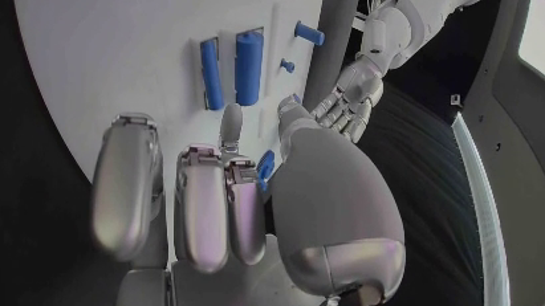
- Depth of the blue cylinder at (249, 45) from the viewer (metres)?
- The blue cylinder at (249, 45) sits about 0.154 metres away.
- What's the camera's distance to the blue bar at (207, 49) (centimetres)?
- 13.4 centimetres, roughly.
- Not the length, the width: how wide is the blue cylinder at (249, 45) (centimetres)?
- Probably around 2.4 centimetres.
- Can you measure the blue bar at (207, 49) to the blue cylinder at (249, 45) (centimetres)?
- Looks like 4.0 centimetres.
